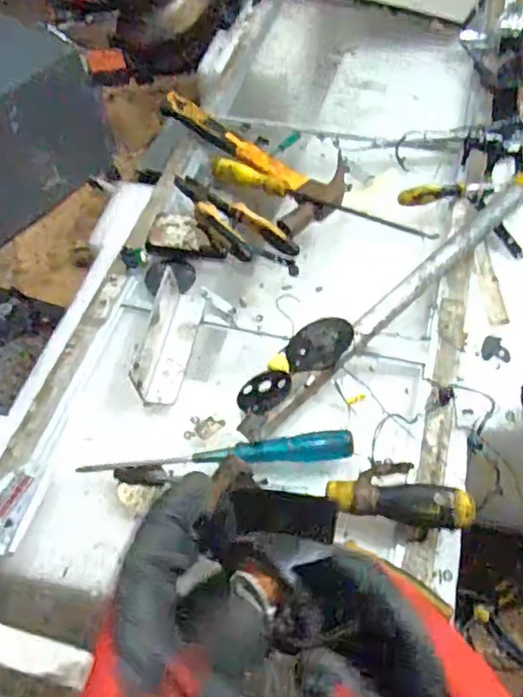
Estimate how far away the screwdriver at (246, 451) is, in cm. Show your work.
Opposite edges: (76, 468), (353, 444)
Actual size across the line of sight ≈ 24.9 cm
Size in the image = sqrt((353 - 76)^2 + (468 - 444)^2) = 278 px
Focal length ≈ 590 px
Distance from the camera = focal length * actual size / size in the image = 590 * 24.9 / 278 = 52.8 cm
